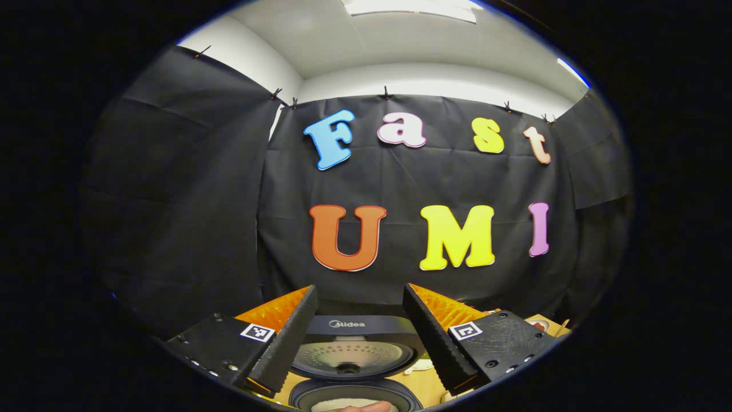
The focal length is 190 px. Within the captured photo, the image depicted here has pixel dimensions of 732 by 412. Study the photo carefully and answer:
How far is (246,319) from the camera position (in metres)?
0.073

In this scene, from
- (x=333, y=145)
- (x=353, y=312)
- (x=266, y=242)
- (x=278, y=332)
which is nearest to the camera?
(x=278, y=332)

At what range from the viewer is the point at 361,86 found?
4.727 feet

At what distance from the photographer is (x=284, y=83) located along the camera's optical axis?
1345mm

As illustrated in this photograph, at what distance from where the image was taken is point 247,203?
2.251ft

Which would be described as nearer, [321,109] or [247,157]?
[247,157]

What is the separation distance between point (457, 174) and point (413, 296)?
0.751 m

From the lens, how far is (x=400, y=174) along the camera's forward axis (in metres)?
0.757

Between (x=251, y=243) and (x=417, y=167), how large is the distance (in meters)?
0.822

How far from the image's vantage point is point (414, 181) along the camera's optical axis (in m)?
0.745

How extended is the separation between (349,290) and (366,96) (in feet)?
3.645

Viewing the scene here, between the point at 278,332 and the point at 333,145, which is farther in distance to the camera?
the point at 333,145

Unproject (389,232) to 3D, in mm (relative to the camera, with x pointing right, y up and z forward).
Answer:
(97, -111, 708)

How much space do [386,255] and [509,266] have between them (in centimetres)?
58.9

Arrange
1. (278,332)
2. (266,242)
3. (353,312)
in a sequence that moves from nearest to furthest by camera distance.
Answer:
(278,332) < (353,312) < (266,242)

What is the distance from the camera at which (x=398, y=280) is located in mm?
659

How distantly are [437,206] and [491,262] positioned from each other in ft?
1.258

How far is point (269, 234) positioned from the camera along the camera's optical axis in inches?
28.55

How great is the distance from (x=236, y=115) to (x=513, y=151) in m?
1.415

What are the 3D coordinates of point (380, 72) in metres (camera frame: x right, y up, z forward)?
(0.162, 1.620, 1.418)

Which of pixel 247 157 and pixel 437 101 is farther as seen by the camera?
pixel 437 101

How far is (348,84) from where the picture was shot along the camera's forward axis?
57.95 inches

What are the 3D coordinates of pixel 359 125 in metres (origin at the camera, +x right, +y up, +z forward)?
(-0.026, 0.463, 0.821)
